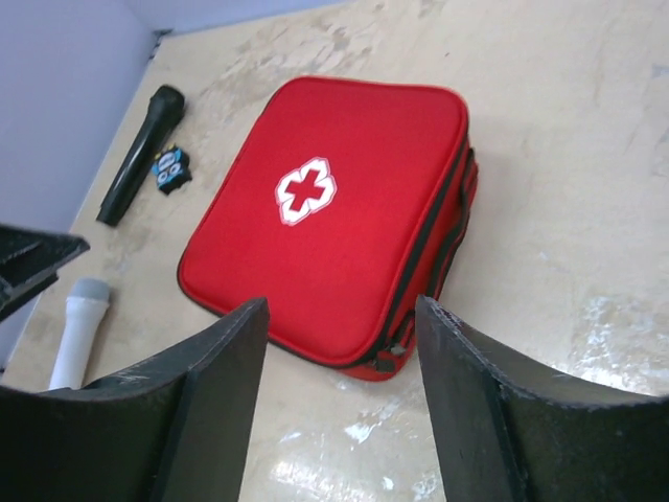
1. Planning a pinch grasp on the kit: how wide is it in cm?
For the kit, the width is 23.0 cm.
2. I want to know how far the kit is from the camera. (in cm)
From where the picture was taken, the kit is about 33.1 cm away.
